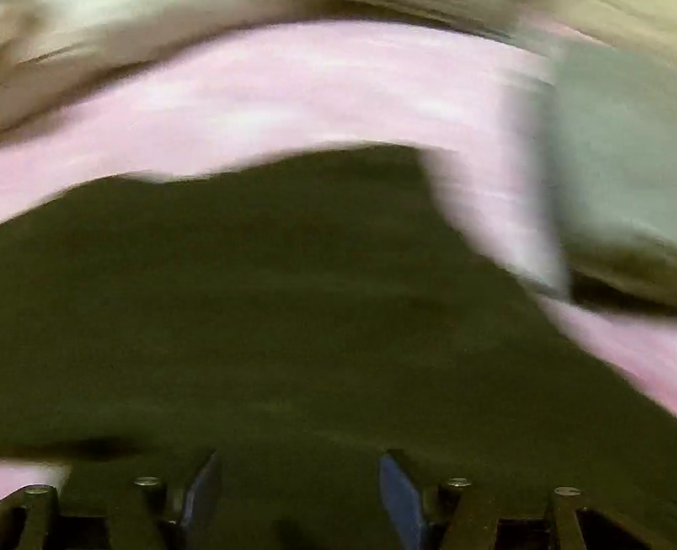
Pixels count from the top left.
Query: Which one is closer up, point (621, 13) or point (94, 372)? Reply in plain English.
Result: Between point (621, 13) and point (94, 372), the one closer to the camera is point (94, 372).
Query: How much farther away does point (66, 284) sit than point (41, 424)? Reply in plain English.
Result: Depth-wise, point (66, 284) exceeds point (41, 424) by 8.3 cm.
Query: How much distance separates the camera from point (144, 313)? Reply in plain English.
Result: The camera is separated from point (144, 313) by 34.2 cm.
Query: Distance between point (149, 180) and point (41, 424) please
Reply in plain English.
Result: Straight-line distance, point (149, 180) to point (41, 424): 24.5 cm.
Query: How much distance separates the camera from point (80, 252)? Reply in plain English.
Result: The camera sees point (80, 252) at a depth of 38.6 cm.
Query: I'd like the distance from the camera to point (149, 180). Reply in plain English.
Result: Along the camera's viewing axis, point (149, 180) is 44.1 cm out.
Query: How much distance lies between point (80, 252) and point (621, 13), point to point? Reply in plain English.
Result: Measured point to point, point (80, 252) and point (621, 13) are 76.3 cm apart.
